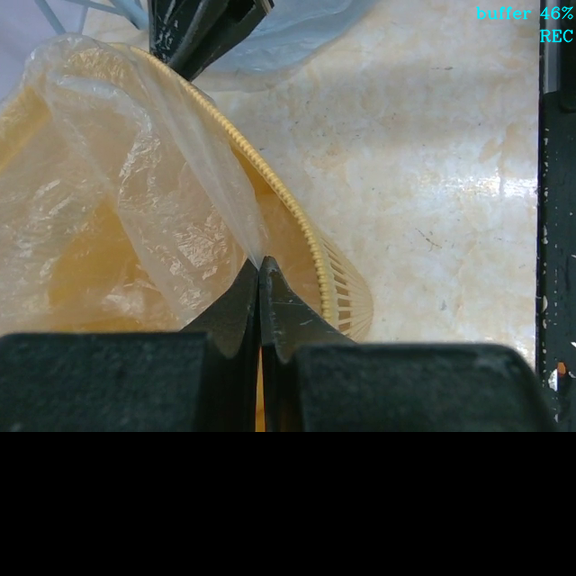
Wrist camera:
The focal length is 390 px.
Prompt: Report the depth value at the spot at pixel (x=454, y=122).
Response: 17.1 inches

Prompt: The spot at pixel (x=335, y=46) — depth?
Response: 19.8 inches

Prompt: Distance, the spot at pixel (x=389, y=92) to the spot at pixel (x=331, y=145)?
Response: 3.6 inches

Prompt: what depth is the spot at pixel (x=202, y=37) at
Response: 9.5 inches

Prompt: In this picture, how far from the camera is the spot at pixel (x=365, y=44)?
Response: 19.3 inches

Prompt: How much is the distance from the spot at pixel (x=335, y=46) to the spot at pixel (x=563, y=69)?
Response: 9.7 inches

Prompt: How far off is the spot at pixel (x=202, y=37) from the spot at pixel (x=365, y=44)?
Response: 12.1 inches

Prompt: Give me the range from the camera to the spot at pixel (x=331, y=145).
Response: 18.8 inches

